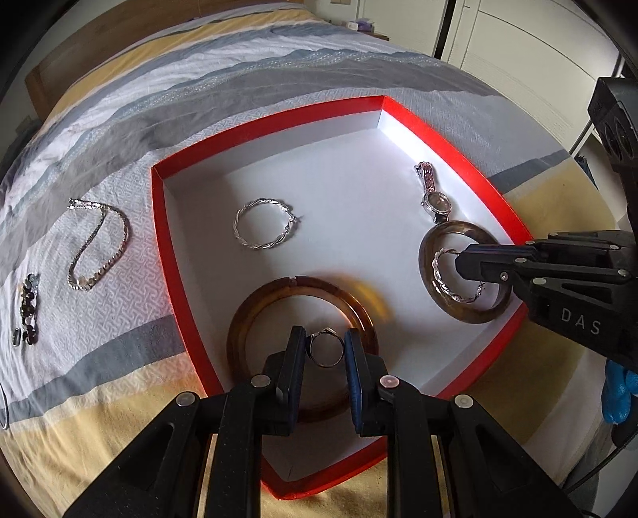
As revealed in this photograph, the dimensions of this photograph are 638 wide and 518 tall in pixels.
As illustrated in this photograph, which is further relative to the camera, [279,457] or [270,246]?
[270,246]

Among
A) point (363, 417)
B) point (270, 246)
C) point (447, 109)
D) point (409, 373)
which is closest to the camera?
point (363, 417)

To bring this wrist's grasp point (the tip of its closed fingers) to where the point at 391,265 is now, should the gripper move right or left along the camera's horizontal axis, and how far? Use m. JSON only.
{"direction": "right", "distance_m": 0.042}

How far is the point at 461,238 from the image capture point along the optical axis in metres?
0.159

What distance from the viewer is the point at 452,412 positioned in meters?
0.061

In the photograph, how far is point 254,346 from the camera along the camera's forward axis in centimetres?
12.1

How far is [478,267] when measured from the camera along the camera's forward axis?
0.125m

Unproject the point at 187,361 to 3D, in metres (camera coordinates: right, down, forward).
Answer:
(-0.073, 0.048, 0.110)

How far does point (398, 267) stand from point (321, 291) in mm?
51

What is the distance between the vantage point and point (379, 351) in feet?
0.409

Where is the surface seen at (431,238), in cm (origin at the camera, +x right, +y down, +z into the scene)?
(7.2, -2.2, 15.3)

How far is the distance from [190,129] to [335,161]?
166 mm

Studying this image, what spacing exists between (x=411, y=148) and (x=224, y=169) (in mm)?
159

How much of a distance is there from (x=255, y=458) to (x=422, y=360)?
0.343 ft

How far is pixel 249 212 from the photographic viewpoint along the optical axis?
158 mm

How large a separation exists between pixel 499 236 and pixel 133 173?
325mm

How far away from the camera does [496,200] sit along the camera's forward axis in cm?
13.9

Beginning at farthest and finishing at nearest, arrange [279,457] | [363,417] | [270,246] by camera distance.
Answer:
1. [270,246]
2. [279,457]
3. [363,417]

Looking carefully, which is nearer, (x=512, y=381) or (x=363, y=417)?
(x=363, y=417)

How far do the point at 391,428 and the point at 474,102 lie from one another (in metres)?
0.474

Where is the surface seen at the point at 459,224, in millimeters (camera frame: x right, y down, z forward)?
(100, -34, 159)

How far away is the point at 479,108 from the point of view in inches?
10.93

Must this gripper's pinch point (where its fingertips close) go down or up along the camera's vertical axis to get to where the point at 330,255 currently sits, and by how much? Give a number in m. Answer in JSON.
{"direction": "up", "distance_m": 0.044}

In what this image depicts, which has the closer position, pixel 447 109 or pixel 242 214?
pixel 242 214

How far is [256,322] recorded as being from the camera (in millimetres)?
126

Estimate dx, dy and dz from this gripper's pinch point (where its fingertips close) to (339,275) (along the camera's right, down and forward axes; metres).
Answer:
(0.009, -0.032, 0.013)

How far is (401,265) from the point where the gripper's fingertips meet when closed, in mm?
64
